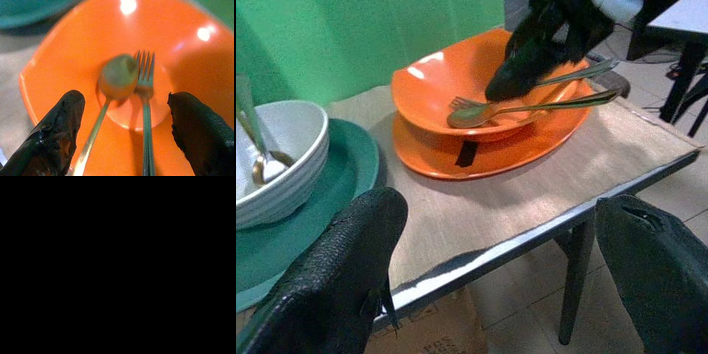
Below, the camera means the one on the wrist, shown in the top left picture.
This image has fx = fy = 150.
Not the pixel distance, the real one: how far is the metal fork located at [145, 78] from the metal spoon located at [116, 78] in meters? about 0.040 m
For this photo, is the metal spoon located at [116, 78] or the metal fork located at [145, 78] closer to the camera? the metal spoon
Find the distance between pixel [209, 113] and pixel [90, 98]. Answer in meters. about 0.101 m
Can you tell how far pixel [184, 119] is from the camera in meters? about 0.081 m
Work out how far pixel [143, 111] is from pixel [184, 119]. Answer in meters. about 0.072 m
Need depth of pixel [23, 52] from the camera. Answer in meters. about 0.159 m
Say the depth of pixel [90, 98]. Answer in meters. about 0.144 m
Pixel [162, 64] is further than pixel [143, 111] by how much in meters? about 0.026 m
